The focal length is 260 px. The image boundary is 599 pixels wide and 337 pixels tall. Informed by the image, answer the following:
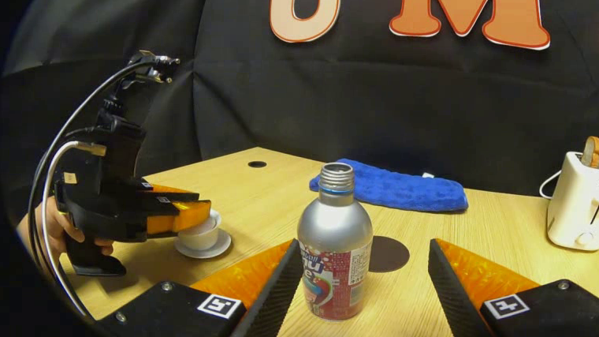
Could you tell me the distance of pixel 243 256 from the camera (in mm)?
340

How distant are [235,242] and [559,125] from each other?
638 millimetres

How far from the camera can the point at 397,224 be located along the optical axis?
40.0cm

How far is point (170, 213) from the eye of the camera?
0.839 feet

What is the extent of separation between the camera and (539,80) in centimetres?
28.6

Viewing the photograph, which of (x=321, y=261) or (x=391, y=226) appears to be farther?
(x=391, y=226)

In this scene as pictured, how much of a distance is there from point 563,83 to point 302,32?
66.4 cm

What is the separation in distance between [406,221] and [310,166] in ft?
1.17

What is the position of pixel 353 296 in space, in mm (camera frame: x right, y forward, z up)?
(41, 207, -137)

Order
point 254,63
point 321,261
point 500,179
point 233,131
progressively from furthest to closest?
1. point 233,131
2. point 254,63
3. point 500,179
4. point 321,261

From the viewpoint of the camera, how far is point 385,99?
0.54 meters

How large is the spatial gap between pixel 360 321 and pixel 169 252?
285 mm

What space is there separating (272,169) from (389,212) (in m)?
0.36

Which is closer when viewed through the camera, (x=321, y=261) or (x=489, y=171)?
(x=321, y=261)

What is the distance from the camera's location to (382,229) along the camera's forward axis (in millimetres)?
391

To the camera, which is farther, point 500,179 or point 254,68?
point 254,68

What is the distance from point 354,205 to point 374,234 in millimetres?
223

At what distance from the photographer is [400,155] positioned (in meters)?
0.57

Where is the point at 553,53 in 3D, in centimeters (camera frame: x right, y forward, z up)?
(45.4, 23.9, 23.1)

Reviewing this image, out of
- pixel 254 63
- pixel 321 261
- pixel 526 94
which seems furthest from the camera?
pixel 254 63

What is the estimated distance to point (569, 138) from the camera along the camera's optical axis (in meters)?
0.28

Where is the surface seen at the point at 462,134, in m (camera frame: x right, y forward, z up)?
(0.338, 0.450, 0.075)

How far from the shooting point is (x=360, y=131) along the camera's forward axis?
61.3cm
